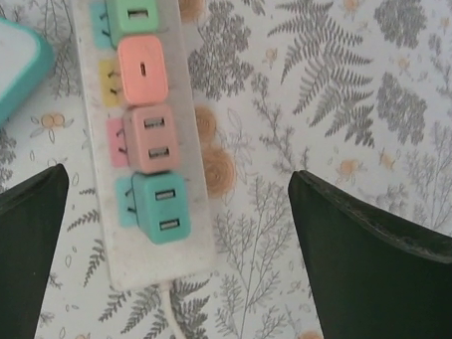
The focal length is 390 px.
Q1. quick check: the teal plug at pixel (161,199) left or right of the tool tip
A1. left

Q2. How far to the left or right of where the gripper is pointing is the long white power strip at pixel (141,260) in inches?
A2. left 1.0

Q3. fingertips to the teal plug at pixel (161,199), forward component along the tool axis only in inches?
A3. 1.4

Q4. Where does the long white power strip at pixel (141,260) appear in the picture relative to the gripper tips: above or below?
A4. below

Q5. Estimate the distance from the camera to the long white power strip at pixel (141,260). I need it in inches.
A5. 10.7

